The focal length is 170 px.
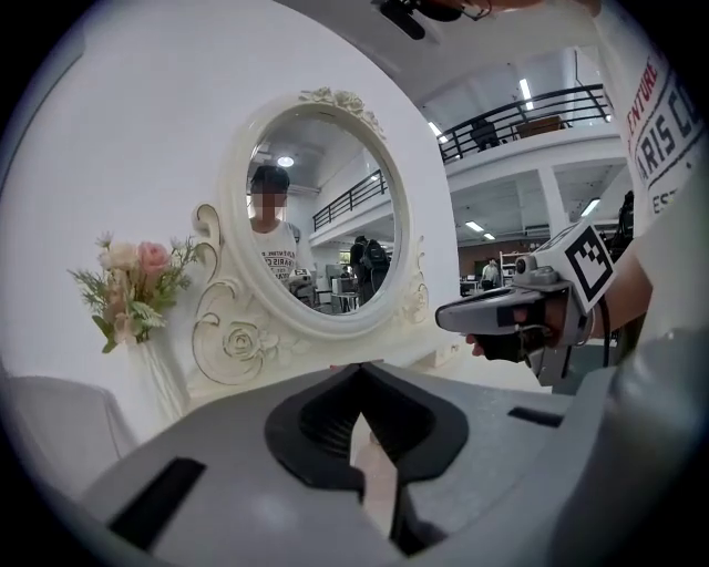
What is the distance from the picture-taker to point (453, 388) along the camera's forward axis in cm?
6.2

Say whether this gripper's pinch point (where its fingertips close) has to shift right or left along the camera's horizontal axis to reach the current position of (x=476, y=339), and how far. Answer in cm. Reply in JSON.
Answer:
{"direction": "right", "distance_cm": 13.7}

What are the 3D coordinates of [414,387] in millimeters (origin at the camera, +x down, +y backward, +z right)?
(50, -70, 28)

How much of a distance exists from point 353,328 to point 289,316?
155 millimetres

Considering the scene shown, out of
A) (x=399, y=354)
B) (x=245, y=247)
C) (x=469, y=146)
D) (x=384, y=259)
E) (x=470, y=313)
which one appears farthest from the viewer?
(x=469, y=146)

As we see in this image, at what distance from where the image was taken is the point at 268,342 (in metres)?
0.276

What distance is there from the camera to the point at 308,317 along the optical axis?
314 millimetres

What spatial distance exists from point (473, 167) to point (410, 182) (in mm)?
2783

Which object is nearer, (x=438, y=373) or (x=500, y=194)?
(x=438, y=373)

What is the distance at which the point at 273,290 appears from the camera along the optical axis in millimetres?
275

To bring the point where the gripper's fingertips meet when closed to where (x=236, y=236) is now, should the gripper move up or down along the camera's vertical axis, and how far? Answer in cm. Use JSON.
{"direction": "up", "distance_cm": 12.8}

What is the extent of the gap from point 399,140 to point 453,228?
58.9cm

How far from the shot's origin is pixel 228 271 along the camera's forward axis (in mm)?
236

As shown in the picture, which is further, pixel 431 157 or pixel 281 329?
pixel 431 157

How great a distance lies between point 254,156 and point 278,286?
260 mm

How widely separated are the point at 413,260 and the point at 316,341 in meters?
0.390

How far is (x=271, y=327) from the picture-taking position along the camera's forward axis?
0.282 meters

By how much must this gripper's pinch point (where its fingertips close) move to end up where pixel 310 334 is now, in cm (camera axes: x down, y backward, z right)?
(5.2, -20.9, -9.7)

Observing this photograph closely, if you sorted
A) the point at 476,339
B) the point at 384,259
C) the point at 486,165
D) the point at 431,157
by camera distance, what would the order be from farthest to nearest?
1. the point at 486,165
2. the point at 431,157
3. the point at 384,259
4. the point at 476,339

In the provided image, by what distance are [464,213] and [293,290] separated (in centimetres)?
466.5

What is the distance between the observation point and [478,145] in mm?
2128

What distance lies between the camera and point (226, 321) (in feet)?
0.762

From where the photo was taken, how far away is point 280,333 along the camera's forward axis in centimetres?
29.3

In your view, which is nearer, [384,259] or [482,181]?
[384,259]

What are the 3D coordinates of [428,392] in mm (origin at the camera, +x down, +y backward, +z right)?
(49, -62, 32)

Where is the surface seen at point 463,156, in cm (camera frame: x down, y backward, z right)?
(-229.8, -231.9, 198.0)

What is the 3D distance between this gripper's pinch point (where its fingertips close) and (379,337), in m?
0.357
